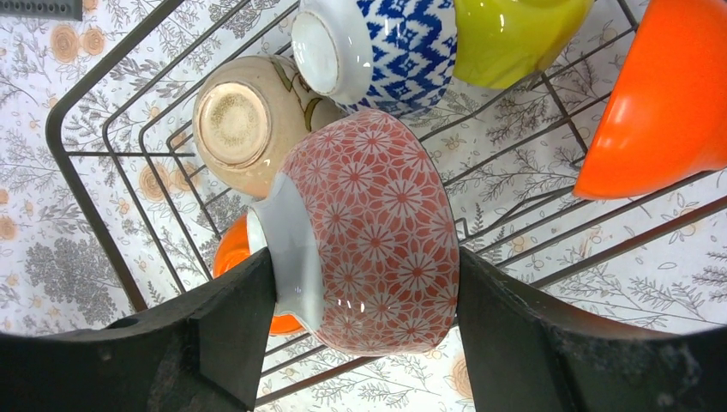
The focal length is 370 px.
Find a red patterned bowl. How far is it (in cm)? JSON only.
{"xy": [351, 222], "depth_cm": 12.9}
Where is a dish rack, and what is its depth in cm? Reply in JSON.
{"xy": [531, 205], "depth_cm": 29.0}
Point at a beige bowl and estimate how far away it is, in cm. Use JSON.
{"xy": [258, 107], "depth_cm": 24.5}
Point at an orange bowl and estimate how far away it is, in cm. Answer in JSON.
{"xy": [659, 139], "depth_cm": 15.8}
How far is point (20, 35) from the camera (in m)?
0.41
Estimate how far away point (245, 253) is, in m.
0.27
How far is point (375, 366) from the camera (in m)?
0.34
